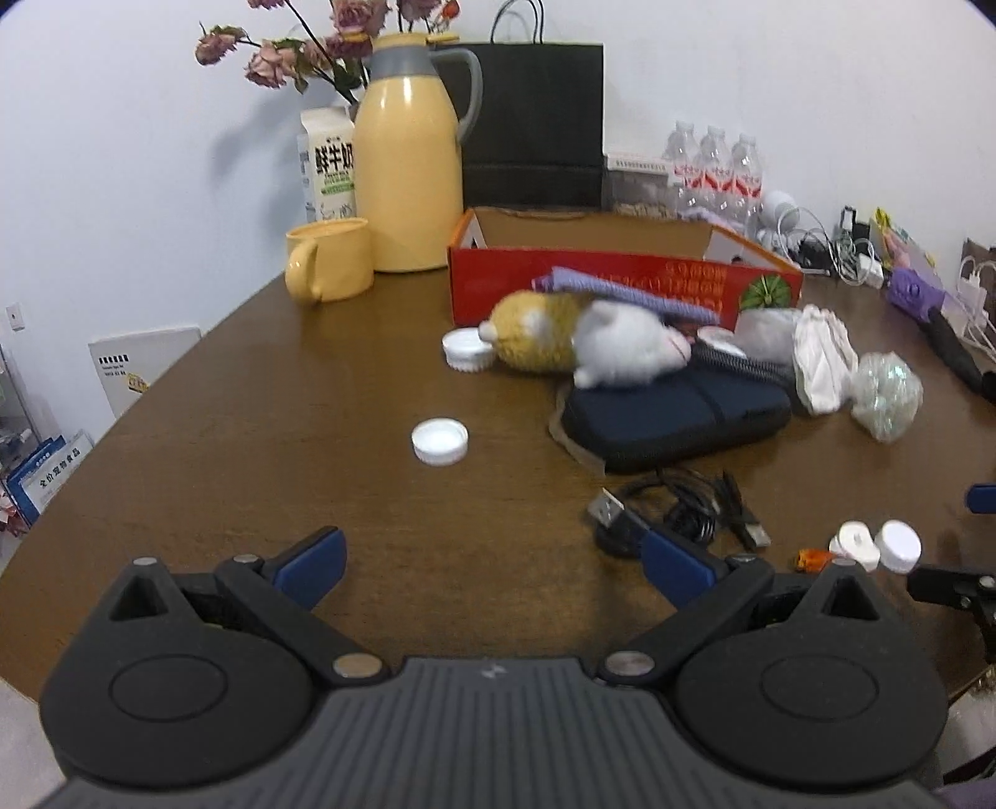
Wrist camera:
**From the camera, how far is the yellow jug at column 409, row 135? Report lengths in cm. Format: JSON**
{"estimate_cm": 46.2}

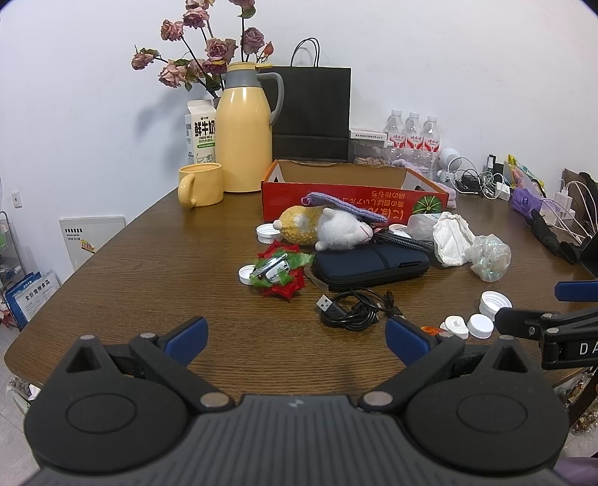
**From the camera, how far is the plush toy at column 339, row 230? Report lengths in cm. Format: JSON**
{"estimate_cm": 30.2}

